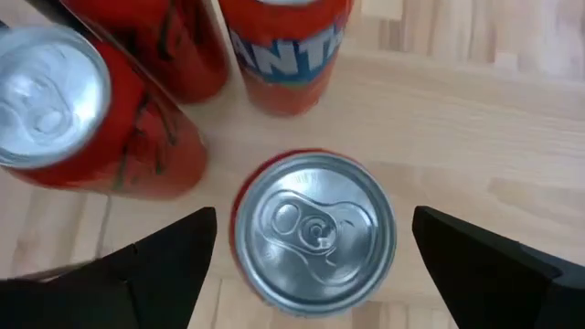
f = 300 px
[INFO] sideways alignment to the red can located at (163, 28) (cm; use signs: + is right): -7.1
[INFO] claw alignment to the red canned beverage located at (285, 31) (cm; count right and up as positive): (-1.2, +6.5)
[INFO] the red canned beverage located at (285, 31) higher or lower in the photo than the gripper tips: higher
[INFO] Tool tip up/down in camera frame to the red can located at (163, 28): up
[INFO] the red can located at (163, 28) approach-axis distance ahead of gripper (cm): 6.0
